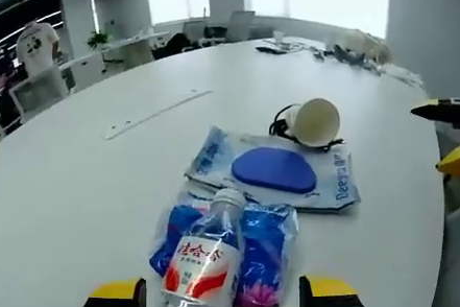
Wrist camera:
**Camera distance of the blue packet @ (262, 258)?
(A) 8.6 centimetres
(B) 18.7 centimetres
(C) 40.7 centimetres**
(B) 18.7 centimetres

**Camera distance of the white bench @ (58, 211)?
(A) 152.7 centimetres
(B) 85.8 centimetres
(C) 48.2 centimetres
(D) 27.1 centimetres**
(D) 27.1 centimetres

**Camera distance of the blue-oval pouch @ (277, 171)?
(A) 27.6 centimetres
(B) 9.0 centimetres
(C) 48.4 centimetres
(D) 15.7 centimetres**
(A) 27.6 centimetres

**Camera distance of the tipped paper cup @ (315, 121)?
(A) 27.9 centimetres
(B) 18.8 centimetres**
(A) 27.9 centimetres

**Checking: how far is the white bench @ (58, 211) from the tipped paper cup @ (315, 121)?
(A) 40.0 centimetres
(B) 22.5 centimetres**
(A) 40.0 centimetres

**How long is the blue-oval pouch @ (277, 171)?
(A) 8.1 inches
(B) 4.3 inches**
(B) 4.3 inches

